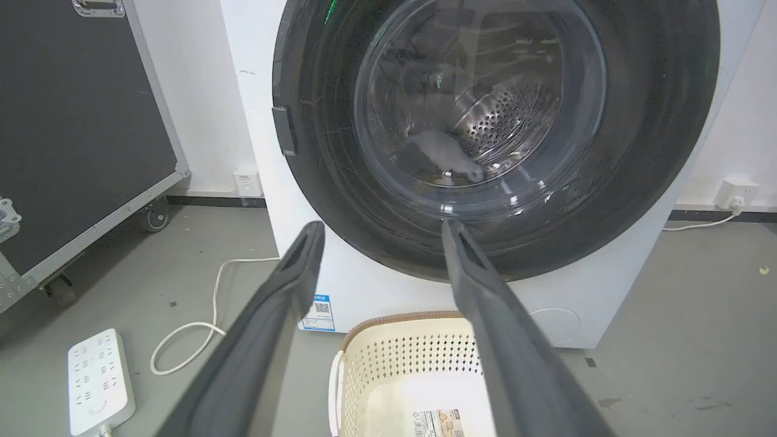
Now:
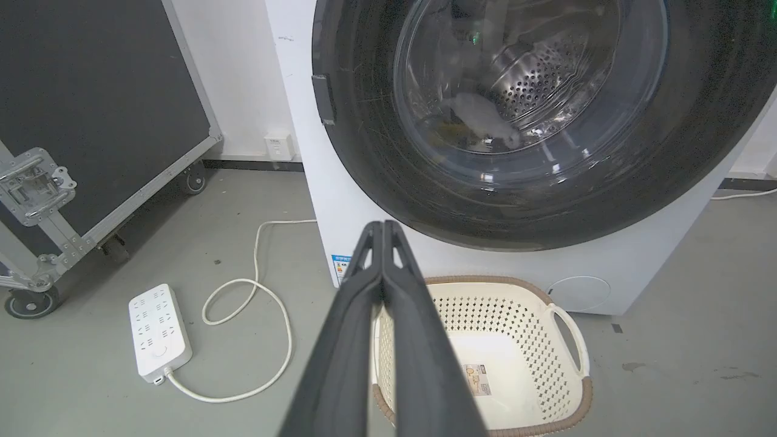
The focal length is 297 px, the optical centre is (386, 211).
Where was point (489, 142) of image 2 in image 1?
[449, 175]
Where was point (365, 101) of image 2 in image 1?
[327, 133]
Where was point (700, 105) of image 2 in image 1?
[643, 136]
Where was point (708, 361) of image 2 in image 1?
[682, 392]
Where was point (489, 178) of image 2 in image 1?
[448, 209]
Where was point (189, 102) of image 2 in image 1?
[156, 137]
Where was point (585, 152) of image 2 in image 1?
[541, 183]
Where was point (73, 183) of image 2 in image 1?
[17, 217]
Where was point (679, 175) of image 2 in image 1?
[631, 203]
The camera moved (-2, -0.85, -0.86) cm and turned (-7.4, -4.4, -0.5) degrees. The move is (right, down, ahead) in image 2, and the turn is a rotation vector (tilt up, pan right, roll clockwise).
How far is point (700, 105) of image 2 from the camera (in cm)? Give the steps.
In image 1: (643, 136)
Lens distortion: too large to triangulate
Estimated depth ≈ 29.5 cm
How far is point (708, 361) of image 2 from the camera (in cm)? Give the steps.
In image 1: (682, 392)
Lens distortion: too large to triangulate
Estimated depth ≈ 51.9 cm
